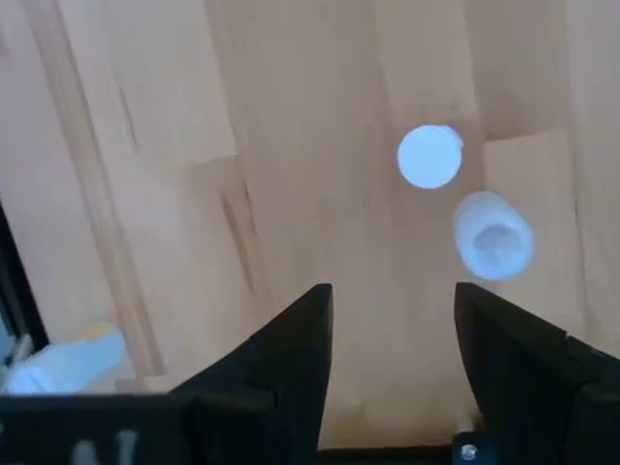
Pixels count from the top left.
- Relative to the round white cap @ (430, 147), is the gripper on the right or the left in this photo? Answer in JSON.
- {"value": "left"}
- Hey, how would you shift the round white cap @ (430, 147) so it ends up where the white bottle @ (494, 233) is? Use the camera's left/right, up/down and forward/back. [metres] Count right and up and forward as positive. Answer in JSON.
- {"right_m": 0.027, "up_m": -0.035, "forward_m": 0.005}
